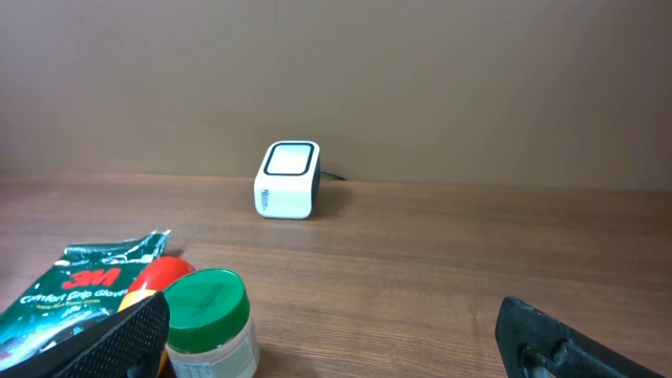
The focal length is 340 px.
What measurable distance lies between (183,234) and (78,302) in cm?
16.2

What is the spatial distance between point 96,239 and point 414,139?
525 mm

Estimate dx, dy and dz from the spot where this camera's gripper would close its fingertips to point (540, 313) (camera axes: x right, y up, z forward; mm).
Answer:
(48, 6, -16)

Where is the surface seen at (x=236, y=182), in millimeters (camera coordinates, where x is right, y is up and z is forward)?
(-188, 11, 666)

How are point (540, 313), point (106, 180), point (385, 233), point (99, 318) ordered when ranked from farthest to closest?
point (106, 180)
point (385, 233)
point (99, 318)
point (540, 313)

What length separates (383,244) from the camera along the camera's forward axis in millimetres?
452

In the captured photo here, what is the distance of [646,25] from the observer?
1.524ft

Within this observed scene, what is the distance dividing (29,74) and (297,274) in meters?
0.717

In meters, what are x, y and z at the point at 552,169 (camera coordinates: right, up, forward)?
(0.372, 0.031, 0.571)

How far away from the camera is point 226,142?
2.186 ft

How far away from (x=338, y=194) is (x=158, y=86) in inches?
15.78

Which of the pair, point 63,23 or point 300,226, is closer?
point 300,226

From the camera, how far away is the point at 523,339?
82 mm

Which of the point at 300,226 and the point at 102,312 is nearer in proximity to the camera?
the point at 102,312

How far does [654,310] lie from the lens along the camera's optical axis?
329 millimetres

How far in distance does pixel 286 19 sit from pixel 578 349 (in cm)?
58.4

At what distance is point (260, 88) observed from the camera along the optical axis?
60.7cm

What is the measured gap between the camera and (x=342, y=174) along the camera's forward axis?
0.650 metres

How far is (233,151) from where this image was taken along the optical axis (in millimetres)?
673

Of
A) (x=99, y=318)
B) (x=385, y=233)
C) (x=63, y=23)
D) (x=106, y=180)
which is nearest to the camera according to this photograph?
(x=99, y=318)

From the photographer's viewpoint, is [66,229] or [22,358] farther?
[66,229]

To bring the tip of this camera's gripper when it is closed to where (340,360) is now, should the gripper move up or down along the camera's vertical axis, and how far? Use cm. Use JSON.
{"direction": "down", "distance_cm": 11.5}

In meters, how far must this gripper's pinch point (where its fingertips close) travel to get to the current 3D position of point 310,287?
0.299

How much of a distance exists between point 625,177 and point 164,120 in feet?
2.728

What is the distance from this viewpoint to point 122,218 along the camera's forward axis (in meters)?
0.554

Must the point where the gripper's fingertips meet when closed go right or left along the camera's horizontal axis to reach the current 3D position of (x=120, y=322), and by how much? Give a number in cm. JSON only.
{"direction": "left", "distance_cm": 4.7}

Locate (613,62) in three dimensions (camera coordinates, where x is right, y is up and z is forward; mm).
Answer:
(408, 182, 489)
